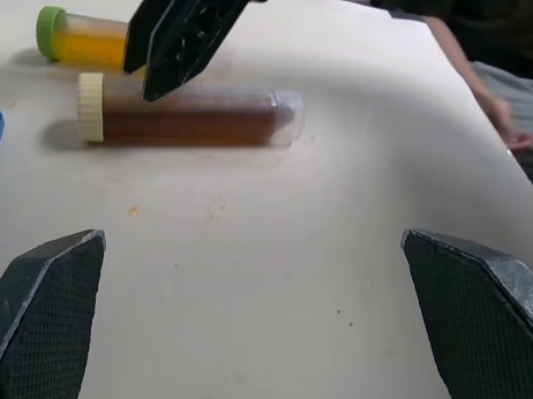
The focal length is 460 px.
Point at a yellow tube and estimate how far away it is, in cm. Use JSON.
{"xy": [87, 39], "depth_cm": 29.4}
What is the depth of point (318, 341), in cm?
15.0
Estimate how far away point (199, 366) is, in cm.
14.0
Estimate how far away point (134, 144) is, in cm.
24.1
